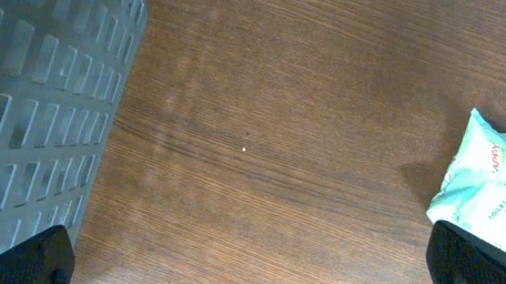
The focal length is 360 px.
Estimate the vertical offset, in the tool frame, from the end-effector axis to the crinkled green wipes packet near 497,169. Down: 4.0 in.
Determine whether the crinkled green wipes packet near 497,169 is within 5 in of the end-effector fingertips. No.
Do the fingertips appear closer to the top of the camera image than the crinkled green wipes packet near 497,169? No.
